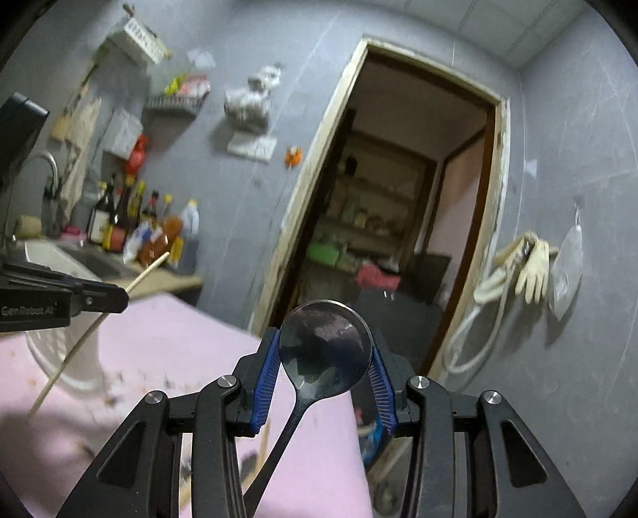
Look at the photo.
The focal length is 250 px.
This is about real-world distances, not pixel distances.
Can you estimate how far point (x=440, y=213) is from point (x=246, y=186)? 1483 mm
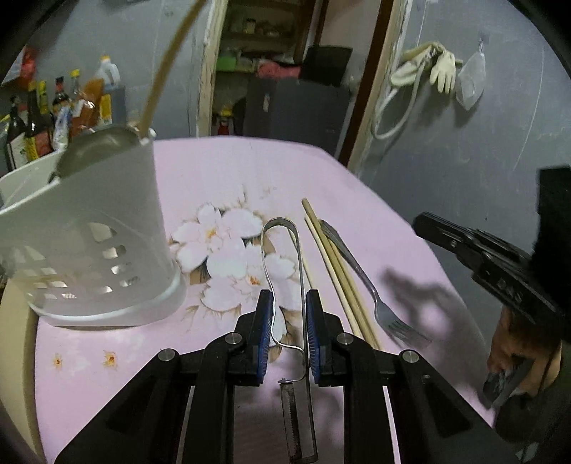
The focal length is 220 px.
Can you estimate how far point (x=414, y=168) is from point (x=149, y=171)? 988 mm
